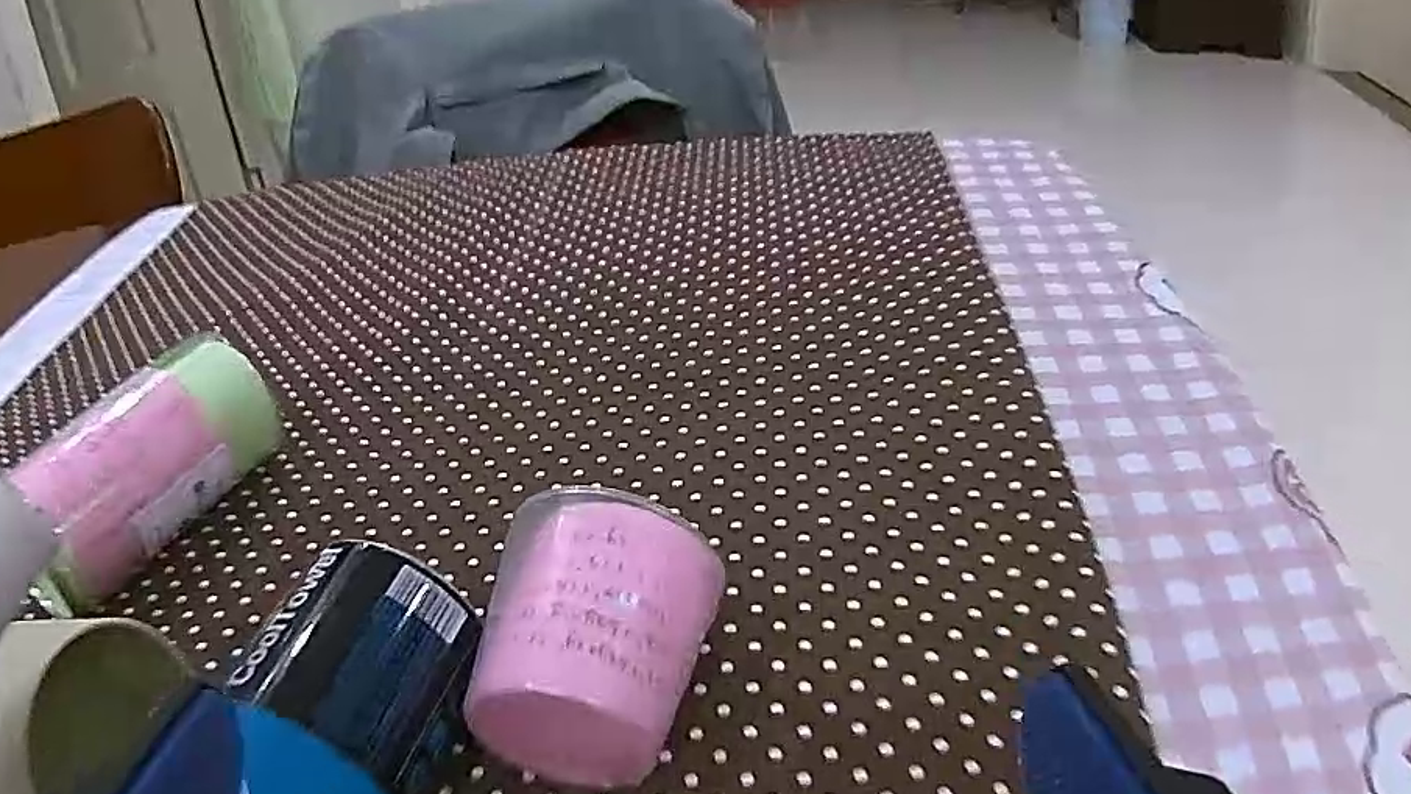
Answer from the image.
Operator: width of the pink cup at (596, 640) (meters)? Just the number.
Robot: 0.06
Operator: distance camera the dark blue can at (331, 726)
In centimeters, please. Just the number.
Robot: 23
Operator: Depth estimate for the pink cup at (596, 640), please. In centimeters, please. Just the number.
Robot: 24
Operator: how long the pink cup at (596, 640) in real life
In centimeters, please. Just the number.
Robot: 9
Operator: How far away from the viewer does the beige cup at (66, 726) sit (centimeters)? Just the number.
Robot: 23
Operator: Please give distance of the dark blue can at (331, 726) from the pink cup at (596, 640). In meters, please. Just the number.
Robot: 0.07
